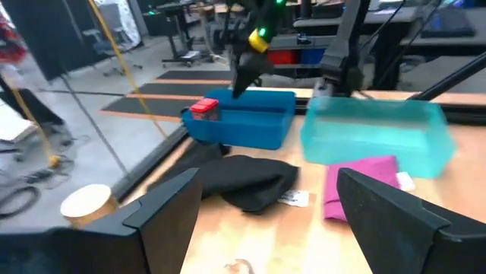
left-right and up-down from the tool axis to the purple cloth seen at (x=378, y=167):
right: 201 millimetres, down: 120 millimetres
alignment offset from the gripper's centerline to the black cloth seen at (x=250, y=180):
left: 1 millimetre, down: 150 millimetres
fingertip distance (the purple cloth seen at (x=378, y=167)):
347 millimetres
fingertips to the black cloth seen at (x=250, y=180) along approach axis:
270 millimetres
